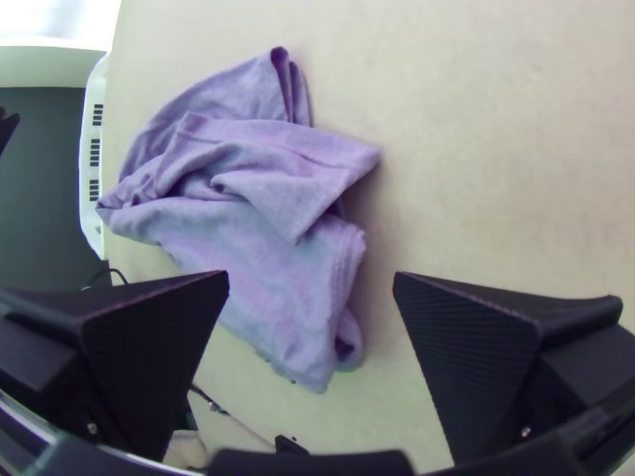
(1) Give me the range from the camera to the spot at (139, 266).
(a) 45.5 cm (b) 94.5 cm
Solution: (a) 45.5 cm
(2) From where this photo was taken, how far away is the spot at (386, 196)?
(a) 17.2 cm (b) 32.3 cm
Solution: (a) 17.2 cm
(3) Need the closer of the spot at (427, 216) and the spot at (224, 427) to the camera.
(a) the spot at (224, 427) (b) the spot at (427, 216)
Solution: (b) the spot at (427, 216)
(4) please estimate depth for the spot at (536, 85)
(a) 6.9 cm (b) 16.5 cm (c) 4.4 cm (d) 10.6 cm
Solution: (d) 10.6 cm
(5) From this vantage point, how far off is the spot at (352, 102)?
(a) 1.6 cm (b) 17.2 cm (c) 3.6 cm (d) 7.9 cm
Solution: (b) 17.2 cm
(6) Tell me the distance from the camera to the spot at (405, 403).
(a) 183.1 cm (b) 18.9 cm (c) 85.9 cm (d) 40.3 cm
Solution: (b) 18.9 cm
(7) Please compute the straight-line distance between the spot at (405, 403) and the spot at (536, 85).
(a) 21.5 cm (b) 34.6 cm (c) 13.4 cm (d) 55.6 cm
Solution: (a) 21.5 cm
